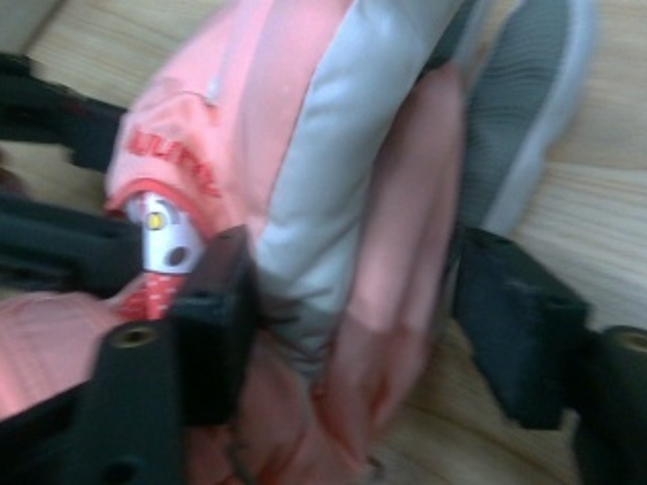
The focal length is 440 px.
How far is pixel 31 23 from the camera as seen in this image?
9.66 inches

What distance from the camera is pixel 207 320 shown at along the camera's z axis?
2.61 inches

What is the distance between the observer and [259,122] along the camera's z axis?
0.075 metres

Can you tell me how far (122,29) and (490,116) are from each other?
0.203m

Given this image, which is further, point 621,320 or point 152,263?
point 621,320

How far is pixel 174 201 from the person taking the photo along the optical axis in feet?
0.303

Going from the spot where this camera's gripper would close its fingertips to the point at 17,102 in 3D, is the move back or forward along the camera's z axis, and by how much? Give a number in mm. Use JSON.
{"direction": "forward", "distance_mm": 22}

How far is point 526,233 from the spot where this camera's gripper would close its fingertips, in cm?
5.4

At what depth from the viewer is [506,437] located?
0.364 feet

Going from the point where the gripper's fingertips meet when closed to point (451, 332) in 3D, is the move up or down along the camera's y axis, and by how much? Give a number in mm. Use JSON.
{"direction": "down", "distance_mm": 19}

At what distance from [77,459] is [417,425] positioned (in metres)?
0.093

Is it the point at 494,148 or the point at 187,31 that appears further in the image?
the point at 187,31

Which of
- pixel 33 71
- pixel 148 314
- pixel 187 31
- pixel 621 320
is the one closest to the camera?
pixel 148 314

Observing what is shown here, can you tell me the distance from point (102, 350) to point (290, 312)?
3.3cm

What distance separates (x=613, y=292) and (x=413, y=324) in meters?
0.064

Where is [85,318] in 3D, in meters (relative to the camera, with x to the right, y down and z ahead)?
(-0.046, 0.015, 0.083)

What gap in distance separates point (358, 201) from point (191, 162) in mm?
41

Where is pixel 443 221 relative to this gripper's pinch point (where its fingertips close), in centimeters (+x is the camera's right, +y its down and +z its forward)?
(1.7, -1.1, -2.6)

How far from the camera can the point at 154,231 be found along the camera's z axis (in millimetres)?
92

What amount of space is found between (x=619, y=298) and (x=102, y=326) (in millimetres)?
122

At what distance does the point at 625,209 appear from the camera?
12.0cm

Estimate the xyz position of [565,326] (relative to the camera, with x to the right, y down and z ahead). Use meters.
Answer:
(0.037, 0.013, 0.067)

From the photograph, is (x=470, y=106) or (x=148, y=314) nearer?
(x=148, y=314)

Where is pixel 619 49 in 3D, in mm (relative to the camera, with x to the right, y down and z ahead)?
(91, -60, 136)

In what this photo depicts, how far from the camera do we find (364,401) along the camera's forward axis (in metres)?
0.085

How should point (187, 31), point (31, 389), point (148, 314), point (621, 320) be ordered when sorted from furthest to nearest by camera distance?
1. point (187, 31)
2. point (621, 320)
3. point (148, 314)
4. point (31, 389)

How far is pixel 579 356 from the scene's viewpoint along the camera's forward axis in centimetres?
6.9
